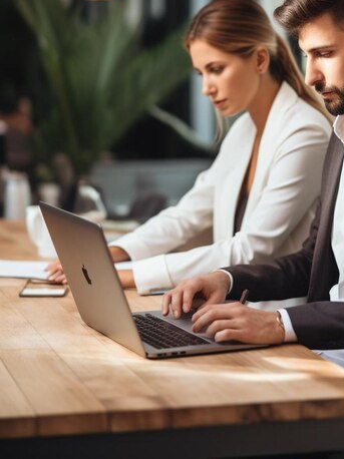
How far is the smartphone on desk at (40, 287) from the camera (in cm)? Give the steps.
Opposite edges: (21, 289), (67, 290)
Real span ≈ 11.5 cm
Apparent span = √((67 − 21)² + (290 − 289)²) = 46 px
Focal length ≈ 1060 px
Depth = focal length × real span ÷ apparent span = 1060 × 11.5 ÷ 46 = 265.0 cm
